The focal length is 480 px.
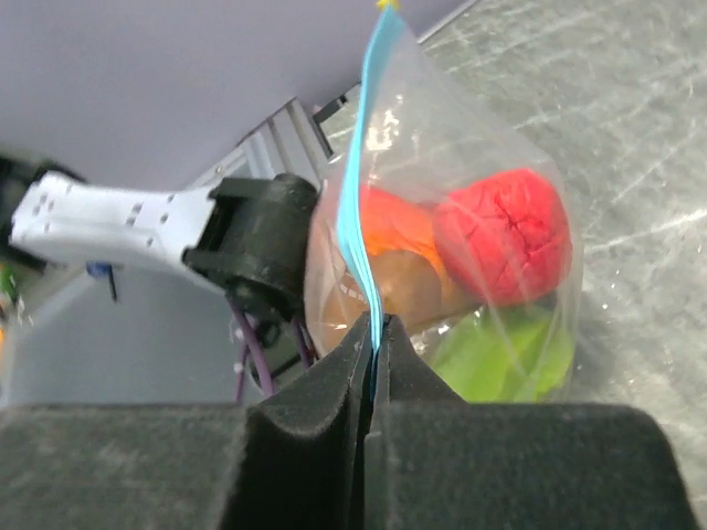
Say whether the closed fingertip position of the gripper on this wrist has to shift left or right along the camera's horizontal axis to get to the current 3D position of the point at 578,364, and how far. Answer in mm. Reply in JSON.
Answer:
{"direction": "right", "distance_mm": 136}

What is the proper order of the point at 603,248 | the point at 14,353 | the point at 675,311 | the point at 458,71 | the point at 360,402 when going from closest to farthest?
the point at 360,402
the point at 675,311
the point at 603,248
the point at 458,71
the point at 14,353

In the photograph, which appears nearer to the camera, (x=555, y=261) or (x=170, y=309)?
(x=555, y=261)

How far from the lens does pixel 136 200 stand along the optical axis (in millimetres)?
347

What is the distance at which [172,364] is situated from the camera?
498 millimetres

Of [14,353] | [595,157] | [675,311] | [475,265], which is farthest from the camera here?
[14,353]

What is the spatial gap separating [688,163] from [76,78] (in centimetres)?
55.8

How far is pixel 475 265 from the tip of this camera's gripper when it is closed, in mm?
82

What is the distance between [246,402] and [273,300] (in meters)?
0.16

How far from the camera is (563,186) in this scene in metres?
0.34

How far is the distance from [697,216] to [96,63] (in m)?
0.55

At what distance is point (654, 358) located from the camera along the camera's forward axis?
27.4 cm

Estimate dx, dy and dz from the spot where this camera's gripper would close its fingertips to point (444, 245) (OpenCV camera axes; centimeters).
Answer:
(3.4, -2.7, 6.8)

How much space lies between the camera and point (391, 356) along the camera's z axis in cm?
10.4

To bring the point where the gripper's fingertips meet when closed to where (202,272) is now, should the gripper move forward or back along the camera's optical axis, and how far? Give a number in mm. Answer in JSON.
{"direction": "forward", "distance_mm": 155}

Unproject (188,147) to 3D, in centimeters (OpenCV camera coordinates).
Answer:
(-19.9, -14.3, 60.2)

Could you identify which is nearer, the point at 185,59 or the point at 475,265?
the point at 475,265

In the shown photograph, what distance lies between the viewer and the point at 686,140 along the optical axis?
1.044 feet

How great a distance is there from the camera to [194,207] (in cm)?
32.2

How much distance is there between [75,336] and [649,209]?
0.63 meters

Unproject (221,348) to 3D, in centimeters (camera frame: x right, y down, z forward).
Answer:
(-12.4, 7.9, 47.0)

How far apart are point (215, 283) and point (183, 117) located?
0.34 meters

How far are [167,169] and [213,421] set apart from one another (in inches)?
24.95

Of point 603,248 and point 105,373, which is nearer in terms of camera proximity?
point 603,248

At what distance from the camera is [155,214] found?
1.094 feet

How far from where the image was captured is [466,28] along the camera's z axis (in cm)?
49.4

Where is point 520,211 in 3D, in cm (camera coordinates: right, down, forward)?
(7.6, -2.4, 21.2)
